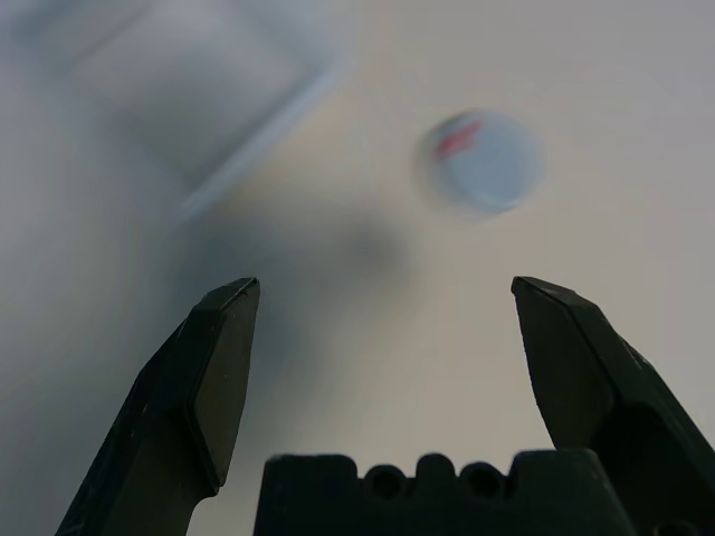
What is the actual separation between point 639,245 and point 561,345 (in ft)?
0.607

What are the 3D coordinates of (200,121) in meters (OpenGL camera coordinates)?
(-0.077, 0.075, -0.224)

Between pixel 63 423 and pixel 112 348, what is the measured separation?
0.035m

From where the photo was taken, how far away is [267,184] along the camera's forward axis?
222mm

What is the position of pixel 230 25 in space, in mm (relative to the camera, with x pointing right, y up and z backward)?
(-66, 132, -238)

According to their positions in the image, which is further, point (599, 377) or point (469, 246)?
point (469, 246)

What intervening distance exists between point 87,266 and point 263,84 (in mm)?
126

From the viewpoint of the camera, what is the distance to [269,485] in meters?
0.061

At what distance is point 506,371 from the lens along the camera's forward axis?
21.6 cm

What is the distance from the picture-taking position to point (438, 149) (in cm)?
24.0

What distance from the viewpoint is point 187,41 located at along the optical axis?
9.20 inches

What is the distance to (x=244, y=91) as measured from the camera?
0.761 feet

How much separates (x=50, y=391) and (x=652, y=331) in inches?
11.50

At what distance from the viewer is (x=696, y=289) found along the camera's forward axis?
0.788 ft

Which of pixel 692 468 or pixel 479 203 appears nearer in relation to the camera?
pixel 692 468

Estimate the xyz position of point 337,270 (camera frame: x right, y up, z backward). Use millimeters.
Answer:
(-7, -1, -216)

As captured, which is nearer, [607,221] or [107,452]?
[107,452]

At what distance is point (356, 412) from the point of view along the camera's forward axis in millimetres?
201

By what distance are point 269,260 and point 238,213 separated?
28mm

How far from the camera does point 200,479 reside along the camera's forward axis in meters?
0.092

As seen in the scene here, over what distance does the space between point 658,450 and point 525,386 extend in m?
0.152
